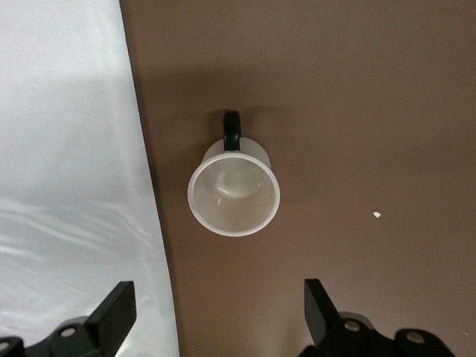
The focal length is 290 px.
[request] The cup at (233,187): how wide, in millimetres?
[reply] I'd estimate 90 millimetres.
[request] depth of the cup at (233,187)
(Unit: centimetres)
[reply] The cup at (233,187) sits about 38.8 centimetres away.
